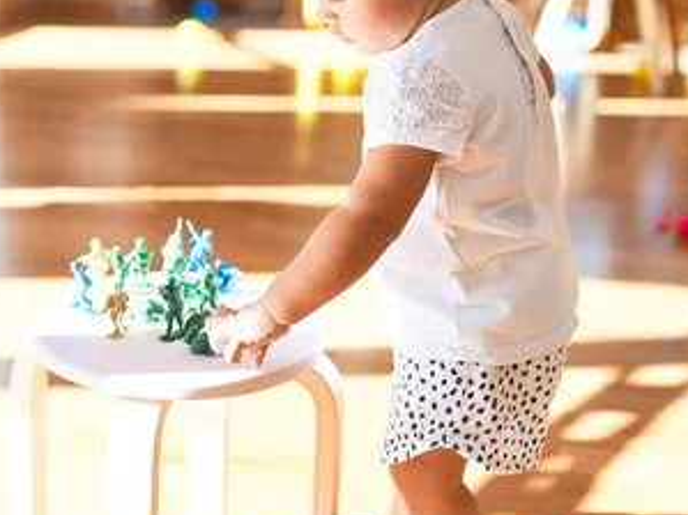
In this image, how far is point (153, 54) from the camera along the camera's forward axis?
391cm

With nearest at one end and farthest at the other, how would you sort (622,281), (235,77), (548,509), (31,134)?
(548,509)
(622,281)
(31,134)
(235,77)

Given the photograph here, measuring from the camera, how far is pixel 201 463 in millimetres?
1355

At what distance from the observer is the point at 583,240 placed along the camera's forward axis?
2.39 m

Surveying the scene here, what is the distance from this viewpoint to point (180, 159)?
276 centimetres

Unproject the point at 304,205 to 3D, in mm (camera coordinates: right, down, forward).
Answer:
(-72, -95, 2480)

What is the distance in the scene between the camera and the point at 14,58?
12.2 ft

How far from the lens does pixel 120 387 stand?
102 centimetres

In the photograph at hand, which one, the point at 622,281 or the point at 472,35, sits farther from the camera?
the point at 622,281

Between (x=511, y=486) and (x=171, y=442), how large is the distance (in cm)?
39

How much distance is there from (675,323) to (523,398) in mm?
955

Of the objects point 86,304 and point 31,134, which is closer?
point 86,304

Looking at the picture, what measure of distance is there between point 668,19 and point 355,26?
2.87 metres

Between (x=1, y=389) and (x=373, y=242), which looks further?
(x=1, y=389)

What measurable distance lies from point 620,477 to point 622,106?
2.05m

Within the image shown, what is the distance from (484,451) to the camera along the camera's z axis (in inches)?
44.0

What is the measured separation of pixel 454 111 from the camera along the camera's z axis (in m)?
1.02

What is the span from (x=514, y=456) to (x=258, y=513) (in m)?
0.39

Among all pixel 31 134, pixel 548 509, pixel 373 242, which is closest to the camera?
pixel 373 242

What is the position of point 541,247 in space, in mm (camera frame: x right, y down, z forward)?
(159, -9, 1102)

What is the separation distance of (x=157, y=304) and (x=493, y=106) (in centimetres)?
33

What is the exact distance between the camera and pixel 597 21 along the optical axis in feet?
14.2

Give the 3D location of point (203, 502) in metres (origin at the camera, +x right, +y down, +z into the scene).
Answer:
(-0.14, 0.24, 1.36)
